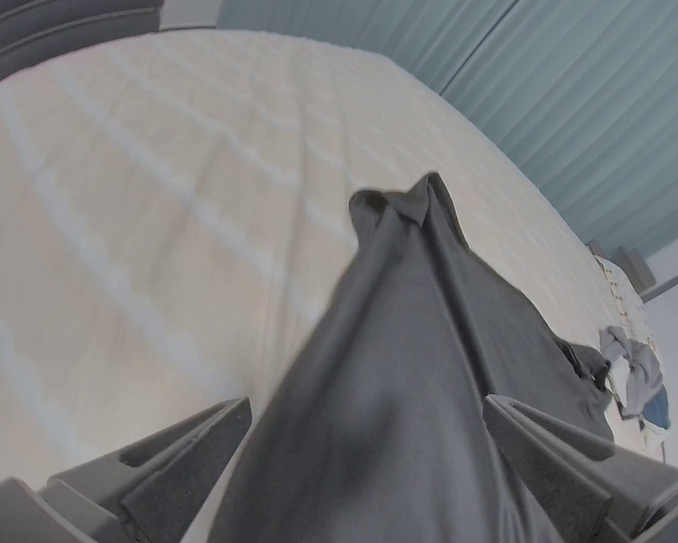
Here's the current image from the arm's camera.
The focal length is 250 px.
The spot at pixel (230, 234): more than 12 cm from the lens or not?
Yes.

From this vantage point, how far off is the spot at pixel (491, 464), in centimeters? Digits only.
14.9

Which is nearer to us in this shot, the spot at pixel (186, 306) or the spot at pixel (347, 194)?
spot at pixel (186, 306)

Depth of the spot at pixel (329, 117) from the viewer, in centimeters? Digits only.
31.4

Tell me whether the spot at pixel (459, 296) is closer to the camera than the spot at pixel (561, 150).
Yes.

